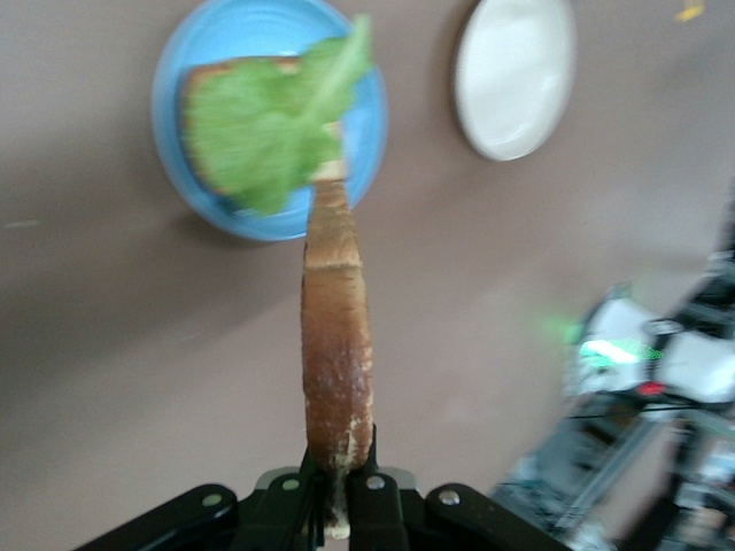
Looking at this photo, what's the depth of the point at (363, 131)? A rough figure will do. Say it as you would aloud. Four hundred twenty-nine millimetres.
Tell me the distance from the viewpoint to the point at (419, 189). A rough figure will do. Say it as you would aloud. Five hundred nineteen millimetres.
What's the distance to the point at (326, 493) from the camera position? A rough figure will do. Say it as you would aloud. One hundred twenty-five millimetres.
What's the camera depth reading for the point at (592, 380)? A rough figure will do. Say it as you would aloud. Nine hundred thirty millimetres.
